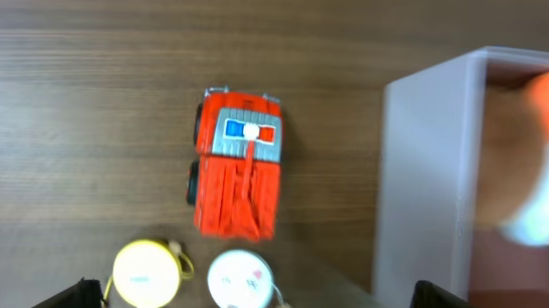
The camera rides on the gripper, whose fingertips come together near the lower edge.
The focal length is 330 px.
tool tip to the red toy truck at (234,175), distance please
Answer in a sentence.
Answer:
Distance from the claw tips to the red toy truck at (234,175) is estimated at 10.3 cm.
